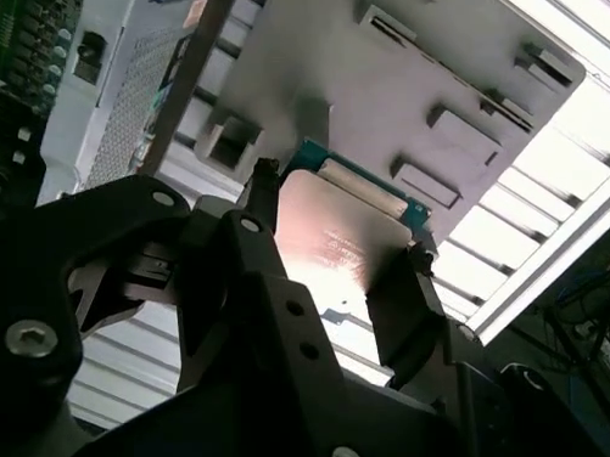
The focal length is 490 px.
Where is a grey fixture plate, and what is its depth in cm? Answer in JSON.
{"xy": [401, 109], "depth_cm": 35.8}
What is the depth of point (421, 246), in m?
0.148
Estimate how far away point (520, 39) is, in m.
0.328
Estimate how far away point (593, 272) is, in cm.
136.0
